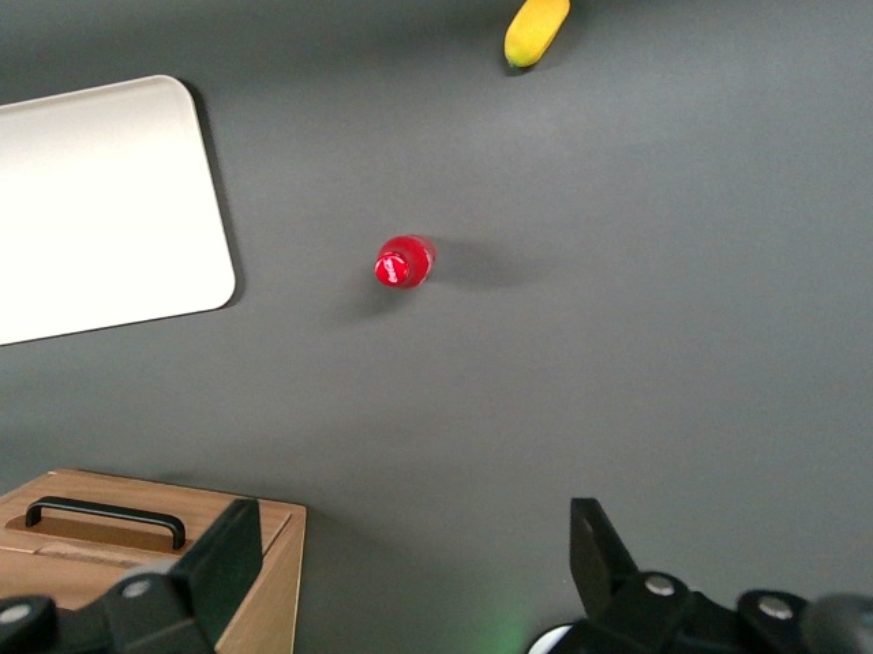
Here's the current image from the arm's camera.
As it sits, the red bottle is 147 mm tall.
